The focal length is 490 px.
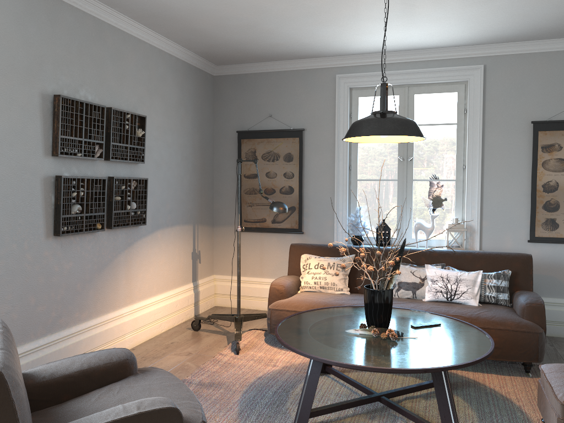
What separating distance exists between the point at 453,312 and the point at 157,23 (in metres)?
3.33

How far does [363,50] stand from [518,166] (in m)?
1.87

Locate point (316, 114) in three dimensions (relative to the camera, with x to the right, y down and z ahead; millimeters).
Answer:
(369, -1009, 5239)

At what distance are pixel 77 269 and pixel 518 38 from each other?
4226 mm

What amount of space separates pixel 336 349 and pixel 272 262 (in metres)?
2.82

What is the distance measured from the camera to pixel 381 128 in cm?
275

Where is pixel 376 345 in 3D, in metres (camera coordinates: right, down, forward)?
(0.53, 0.77, 2.75)

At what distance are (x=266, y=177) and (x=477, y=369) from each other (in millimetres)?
2842

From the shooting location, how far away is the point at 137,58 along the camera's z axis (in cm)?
422

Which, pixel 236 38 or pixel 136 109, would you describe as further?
pixel 236 38

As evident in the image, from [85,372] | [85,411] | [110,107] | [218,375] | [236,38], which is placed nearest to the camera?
[85,411]

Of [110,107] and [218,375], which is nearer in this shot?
[218,375]

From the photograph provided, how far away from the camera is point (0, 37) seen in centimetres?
292

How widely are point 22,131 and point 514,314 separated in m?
3.68

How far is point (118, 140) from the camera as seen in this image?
3.89 m

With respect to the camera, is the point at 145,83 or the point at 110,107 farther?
the point at 145,83

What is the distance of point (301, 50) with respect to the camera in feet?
16.0

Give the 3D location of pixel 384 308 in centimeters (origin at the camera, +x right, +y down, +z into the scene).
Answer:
(62, 61, 295)

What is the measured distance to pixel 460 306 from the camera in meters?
3.85

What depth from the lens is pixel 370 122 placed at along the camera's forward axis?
2797 millimetres

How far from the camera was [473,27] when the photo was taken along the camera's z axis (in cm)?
413

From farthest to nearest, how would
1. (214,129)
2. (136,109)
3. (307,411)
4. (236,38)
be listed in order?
(214,129) → (236,38) → (136,109) → (307,411)

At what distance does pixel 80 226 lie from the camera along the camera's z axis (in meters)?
3.51
